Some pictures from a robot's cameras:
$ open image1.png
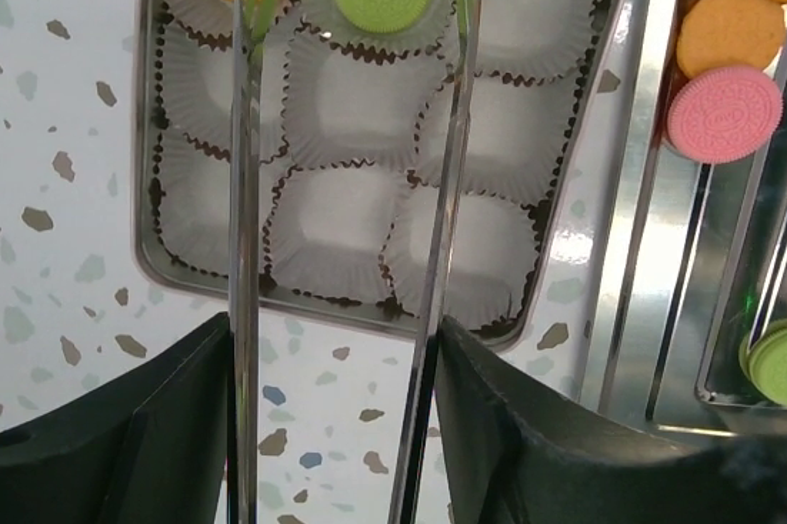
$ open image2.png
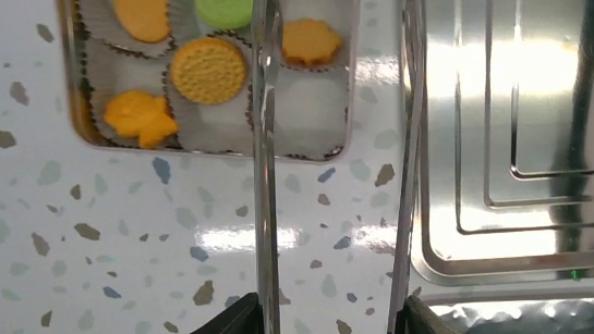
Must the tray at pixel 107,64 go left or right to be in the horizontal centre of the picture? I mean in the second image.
Right
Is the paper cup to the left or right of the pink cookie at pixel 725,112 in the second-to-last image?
Left
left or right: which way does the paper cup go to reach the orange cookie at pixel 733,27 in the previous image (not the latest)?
Right
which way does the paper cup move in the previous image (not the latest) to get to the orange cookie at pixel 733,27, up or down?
Up
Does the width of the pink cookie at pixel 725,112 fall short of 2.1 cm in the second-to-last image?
No
